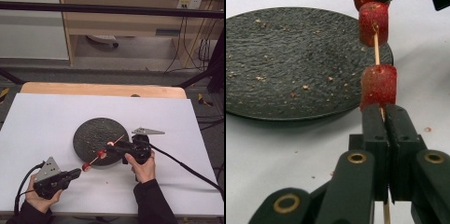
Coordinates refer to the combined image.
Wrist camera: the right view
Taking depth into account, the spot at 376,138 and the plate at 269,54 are 211 mm apart.
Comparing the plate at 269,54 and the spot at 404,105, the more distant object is the plate at 269,54.
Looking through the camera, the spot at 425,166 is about 64 mm away.
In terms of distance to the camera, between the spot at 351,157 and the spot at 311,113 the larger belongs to the spot at 311,113.
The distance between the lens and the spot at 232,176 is 164 mm.
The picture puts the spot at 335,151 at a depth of 180 mm.
